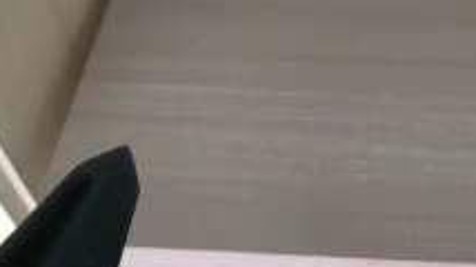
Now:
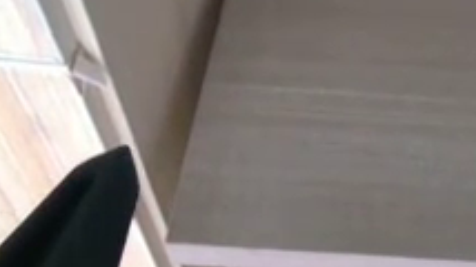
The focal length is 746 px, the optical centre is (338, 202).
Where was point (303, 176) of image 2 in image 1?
[170, 174]
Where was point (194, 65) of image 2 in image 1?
[79, 65]
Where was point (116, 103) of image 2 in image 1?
out of view
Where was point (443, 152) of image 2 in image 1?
[313, 147]
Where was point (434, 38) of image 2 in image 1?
[317, 35]
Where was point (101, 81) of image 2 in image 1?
out of view
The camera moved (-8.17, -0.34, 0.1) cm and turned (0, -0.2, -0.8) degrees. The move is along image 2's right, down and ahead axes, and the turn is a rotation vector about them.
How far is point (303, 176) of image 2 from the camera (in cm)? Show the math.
Same point in image 1: (170, 174)
Lens distortion: small
Without the rotation = (170, 174) rotated by (0, 0.2, 0.8) degrees = (173, 172)
Shift in x = 173 - 303 = -130 px
Pixels from centre = 173 - 338 = -165 px
Depth = (focal length × move right - pixels from centre × move ahead) / shift = (746 × (-8.17) - (-165) × 0.1) / (-130) = (-6094.82 - (-16.5)) / (-130) = -6078.32 / (-130) = 46.8 cm
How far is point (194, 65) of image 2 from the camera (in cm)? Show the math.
Same point in image 1: (79, 65)
Lens distortion: small
Without the rotation = (79, 65) rotated by (0, 0.2, 0.8) degrees = (84, 62)
Shift in x = 84 - 194 = -110 px
Pixels from centre = 84 - 338 = -254 px
Depth = (focal length × move right - pixels from centre × move ahead) / shift = (746 × (-8.17) - (-254) × 0.1) / (-110) = (-6094.82 - (-25.4)) / (-110) = -6069.42 / (-110) = 55.2 cm
